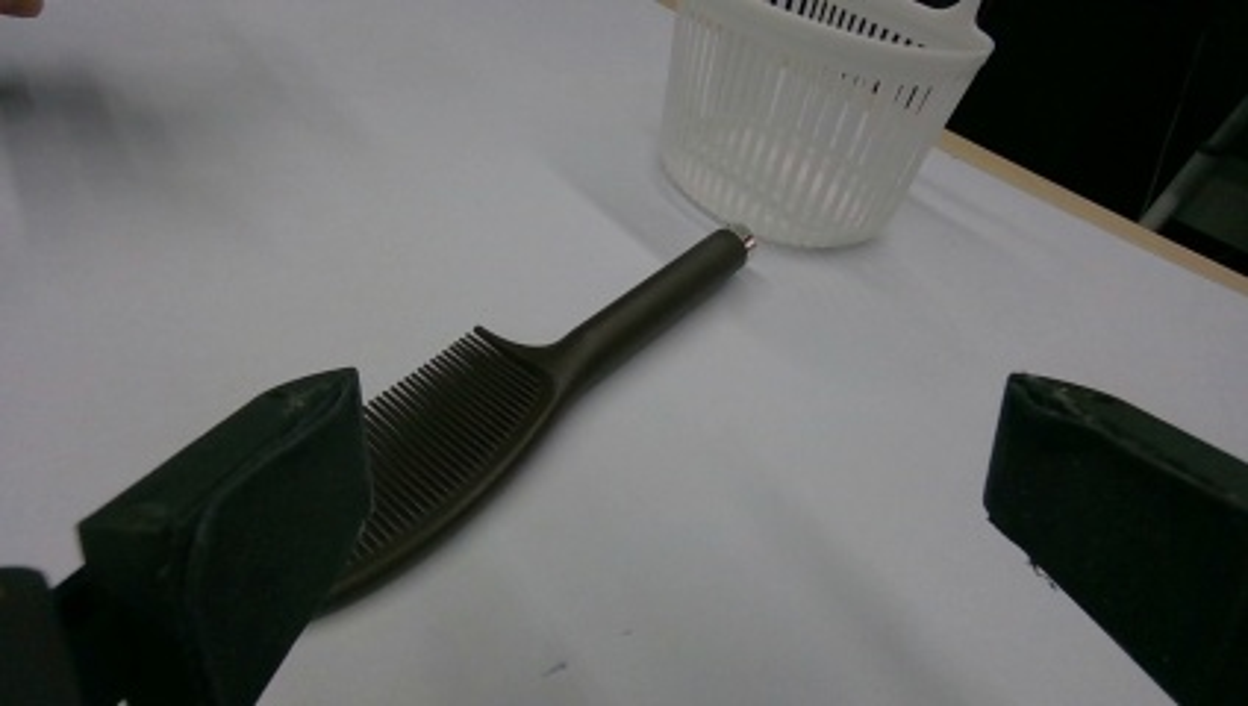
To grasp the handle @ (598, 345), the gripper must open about 1.8 centimeters.
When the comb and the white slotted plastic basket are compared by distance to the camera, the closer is the comb.
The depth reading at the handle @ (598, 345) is 21.2 centimeters.
